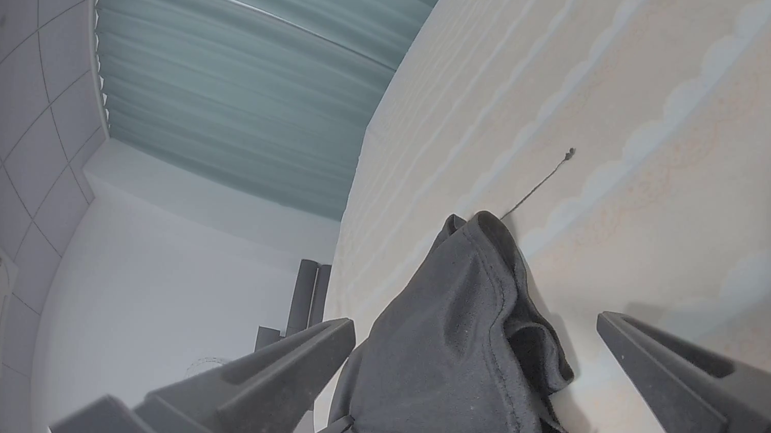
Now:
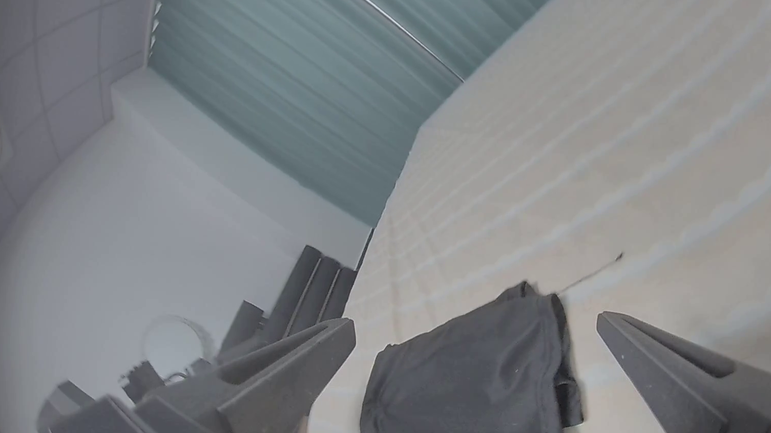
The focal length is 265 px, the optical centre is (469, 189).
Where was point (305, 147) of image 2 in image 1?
[274, 170]
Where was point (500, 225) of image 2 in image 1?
[380, 256]
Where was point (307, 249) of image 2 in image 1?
[304, 262]
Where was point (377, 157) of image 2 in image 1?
[342, 162]
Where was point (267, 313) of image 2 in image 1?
[283, 332]
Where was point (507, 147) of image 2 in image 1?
[394, 168]
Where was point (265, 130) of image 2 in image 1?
[234, 164]
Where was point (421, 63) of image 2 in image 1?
[355, 64]
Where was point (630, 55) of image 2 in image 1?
[471, 55]
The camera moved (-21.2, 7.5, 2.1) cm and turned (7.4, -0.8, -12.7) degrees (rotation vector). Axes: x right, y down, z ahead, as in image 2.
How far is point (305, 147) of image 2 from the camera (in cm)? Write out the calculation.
In image 1: (274, 170)
Lens distortion: too large to triangulate
Estimated depth ≈ 188.5 cm
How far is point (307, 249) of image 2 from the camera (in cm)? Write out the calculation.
In image 1: (304, 262)
Lens distortion: too large to triangulate
Estimated depth ≈ 193.8 cm
